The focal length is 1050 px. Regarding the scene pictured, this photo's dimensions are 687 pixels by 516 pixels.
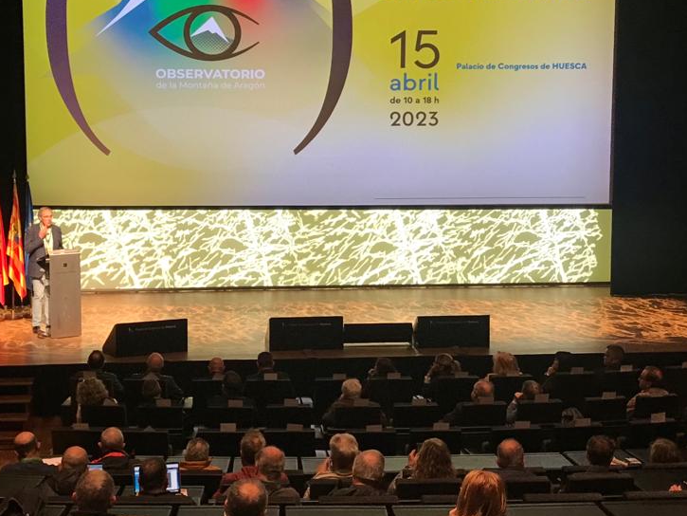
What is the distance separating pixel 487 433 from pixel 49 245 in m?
6.81

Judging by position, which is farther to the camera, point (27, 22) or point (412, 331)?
point (27, 22)

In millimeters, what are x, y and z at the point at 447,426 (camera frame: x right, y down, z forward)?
(694, 1122, 7080)

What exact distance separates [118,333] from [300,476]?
3.85 meters

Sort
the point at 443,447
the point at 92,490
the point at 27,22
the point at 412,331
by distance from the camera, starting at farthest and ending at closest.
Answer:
the point at 27,22 > the point at 412,331 > the point at 443,447 > the point at 92,490

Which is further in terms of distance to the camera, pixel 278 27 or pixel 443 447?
pixel 278 27

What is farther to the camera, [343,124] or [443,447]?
[343,124]

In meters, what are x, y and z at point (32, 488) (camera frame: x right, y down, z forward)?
(-1.50, 1.11, 5.03)

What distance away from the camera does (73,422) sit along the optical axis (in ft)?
25.4

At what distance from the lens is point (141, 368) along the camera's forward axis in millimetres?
8933

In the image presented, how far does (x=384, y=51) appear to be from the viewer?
12.2 metres

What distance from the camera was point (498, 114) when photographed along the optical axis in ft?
40.8

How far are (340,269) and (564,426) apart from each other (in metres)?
5.94

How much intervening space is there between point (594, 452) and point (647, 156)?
780cm

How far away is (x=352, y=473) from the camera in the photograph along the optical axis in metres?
5.15

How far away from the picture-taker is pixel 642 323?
11158 millimetres

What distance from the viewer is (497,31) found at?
1231cm

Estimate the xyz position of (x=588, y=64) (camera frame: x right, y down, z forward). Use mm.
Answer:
(2893, -2289, 12558)

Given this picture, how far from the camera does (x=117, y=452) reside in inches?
232

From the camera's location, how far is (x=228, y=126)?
1209cm

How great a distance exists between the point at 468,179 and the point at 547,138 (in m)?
1.06

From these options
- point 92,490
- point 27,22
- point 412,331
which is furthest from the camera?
point 27,22

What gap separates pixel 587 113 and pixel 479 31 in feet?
5.43
